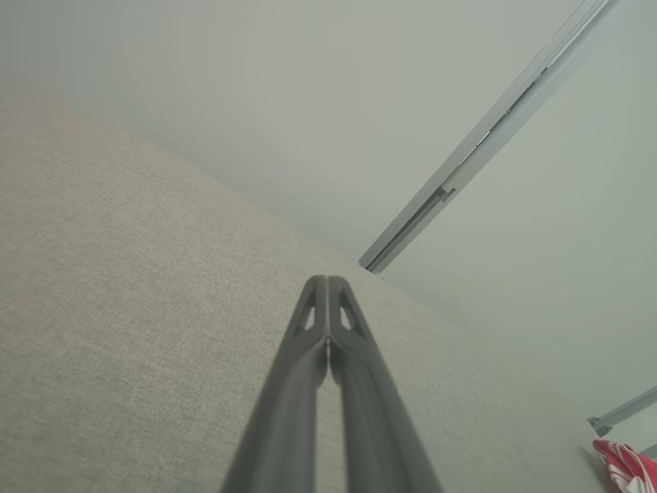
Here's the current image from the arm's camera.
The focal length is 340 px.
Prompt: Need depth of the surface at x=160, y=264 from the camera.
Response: 9.9 inches

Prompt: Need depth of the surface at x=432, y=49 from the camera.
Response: 22.5 inches

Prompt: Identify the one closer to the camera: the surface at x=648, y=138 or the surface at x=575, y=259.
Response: the surface at x=648, y=138

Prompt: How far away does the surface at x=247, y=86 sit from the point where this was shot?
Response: 23.7 inches

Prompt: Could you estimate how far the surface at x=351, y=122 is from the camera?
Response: 25.0 inches

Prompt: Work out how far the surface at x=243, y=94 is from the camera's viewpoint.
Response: 24.0 inches

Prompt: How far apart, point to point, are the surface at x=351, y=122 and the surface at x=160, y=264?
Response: 19.2 inches

